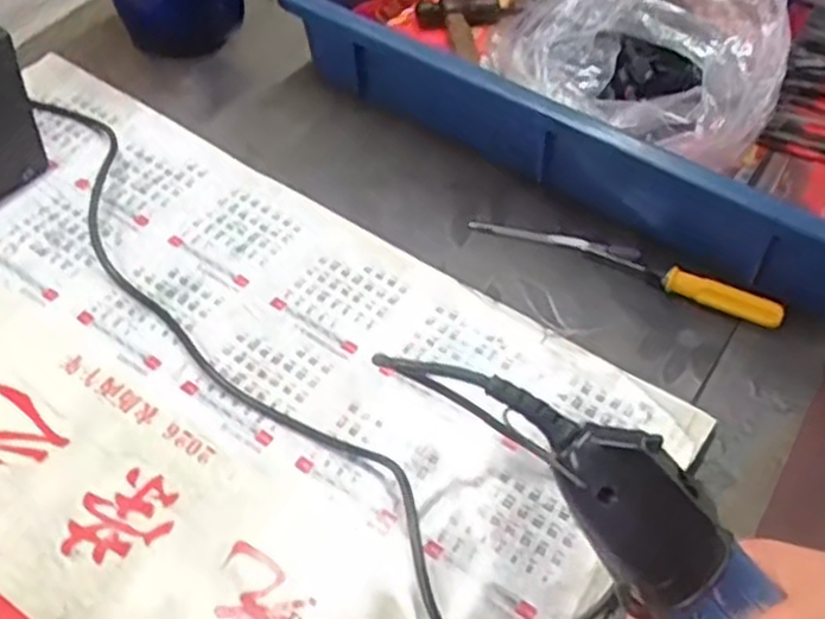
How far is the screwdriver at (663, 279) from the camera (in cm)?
53.3
